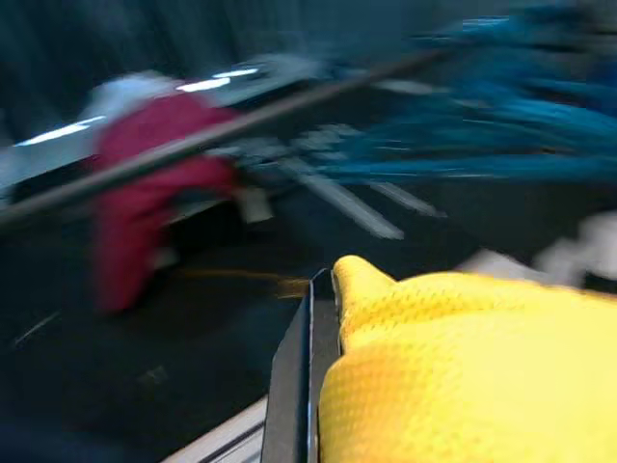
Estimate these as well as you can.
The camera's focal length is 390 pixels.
What depth does the camera see the point at (x=457, y=336) at? Use a full sentence.
The range from the camera to the point at (x=457, y=336) is 8.3 cm.

what's the real distance the point at (x=483, y=338) to the point at (x=457, y=336)
Use a full sentence.
From the point at (x=483, y=338) to the point at (x=457, y=336) it is 0.5 cm.

What's the z-distance of the point at (x=533, y=436) from the camera? Use a full sentence.
The point at (x=533, y=436) lies at roughly 6.9 cm from the camera.

Looking at this photo, what's the depth of the point at (x=526, y=392)? Use a full sentence.
In camera coordinates, the point at (x=526, y=392) has a depth of 7.3 cm.

What is the depth value of the point at (x=335, y=325)? Use a full sentence.
The camera's distance to the point at (x=335, y=325) comes out to 8.1 cm.

